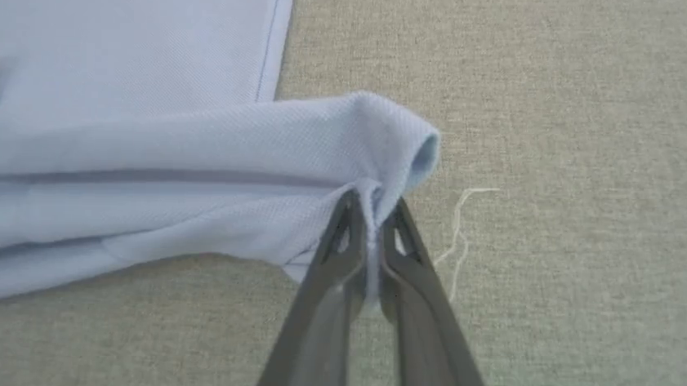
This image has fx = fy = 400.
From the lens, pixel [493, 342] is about 5 inches away.
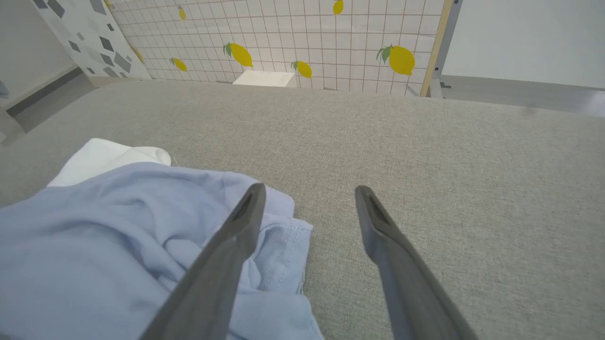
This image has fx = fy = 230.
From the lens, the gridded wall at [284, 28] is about 31 inches away.
